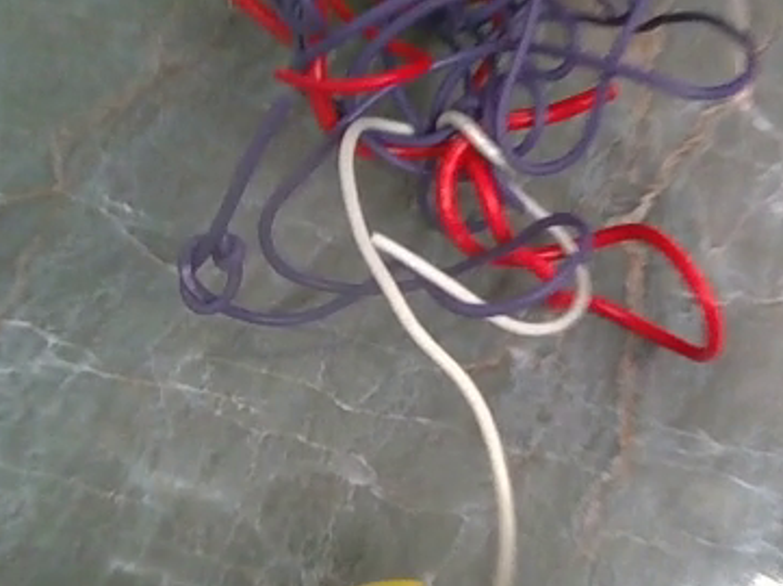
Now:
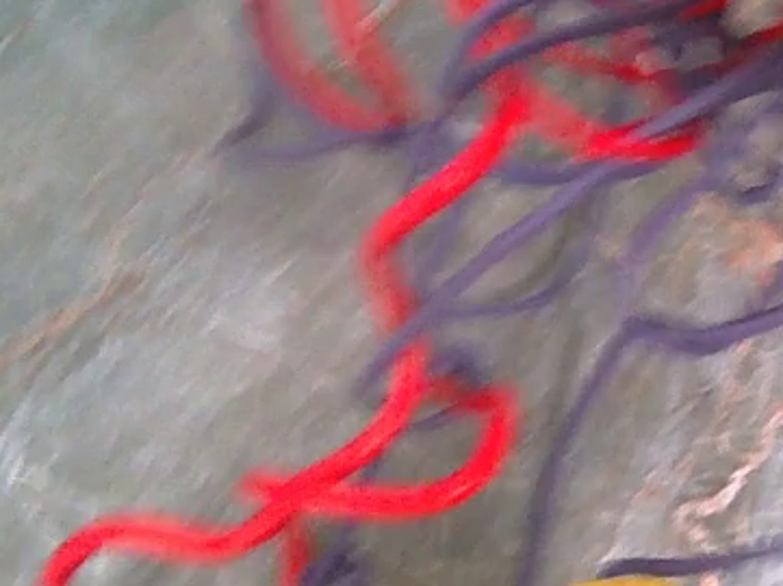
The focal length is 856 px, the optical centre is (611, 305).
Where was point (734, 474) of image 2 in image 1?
[643, 198]
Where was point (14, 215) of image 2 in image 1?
[76, 24]
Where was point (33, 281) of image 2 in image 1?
[99, 70]
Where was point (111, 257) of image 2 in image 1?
[156, 53]
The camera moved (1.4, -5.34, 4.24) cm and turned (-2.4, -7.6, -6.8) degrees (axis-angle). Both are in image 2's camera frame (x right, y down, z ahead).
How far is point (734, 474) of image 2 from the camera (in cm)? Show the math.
Match in image 1: (643, 198)
Lens distortion: small
Without the rotation = (643, 198) rotated by (2.4, 7.6, 6.8) degrees = (773, 171)
Parallax in y = 171 - 474 = -303 px
Pixels from centre = 171 - 305 = -134 px
Depth = (focal length × move down - pixels from centre × move ahead) / parallax = (856 × (-5.34) - (-134) × 4.24) / (-303) = (-4571.04 - (-568.16)) / (-303) = -4002.88 / (-303) = 13.2 cm
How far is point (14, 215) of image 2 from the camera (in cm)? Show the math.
Match in image 1: (76, 24)
Lens distortion: too large to triangulate
Depth ≈ 11.5 cm
